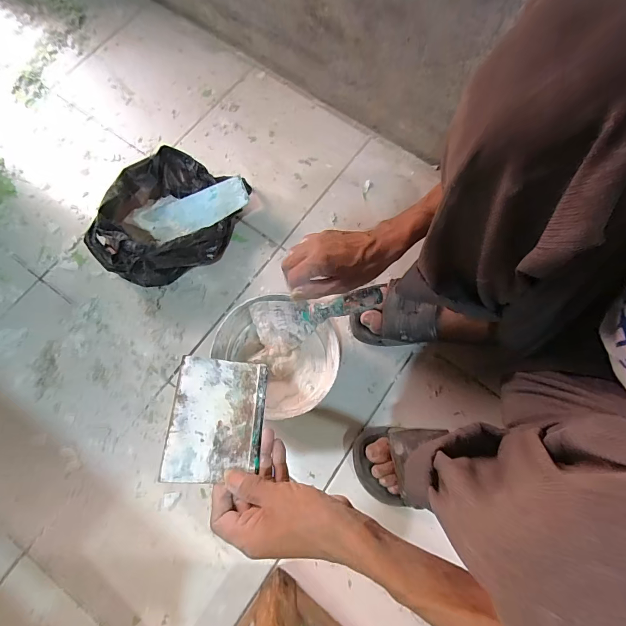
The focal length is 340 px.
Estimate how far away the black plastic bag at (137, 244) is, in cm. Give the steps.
Edges: (191, 156), (129, 282)
Actual size parallel to the image plane ≈ 23.3 cm
Size in the image = √((191 - 129)² + (282 - 156)²) = 140 px
Depth = focal length · actual size / size in the image = 340 · 23.3 / 140 = 56.6 cm
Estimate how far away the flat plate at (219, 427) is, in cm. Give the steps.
Edges: (213, 358), (213, 484)
Actual size parallel to the image plane ≈ 12.7 cm
Size in the image = 484 - 358 = 126 px
Depth = focal length · actual size / size in the image = 340 · 12.7 / 126 = 34.3 cm
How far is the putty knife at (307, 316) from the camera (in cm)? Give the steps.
Edges: (253, 323), (382, 302)
Actual size parallel to the image plane ≈ 19.4 cm
Size in the image = √((382 - 253)² + (323 - 302)²) = 131 px
Depth = focal length · actual size / size in the image = 340 · 19.4 / 131 = 50.4 cm
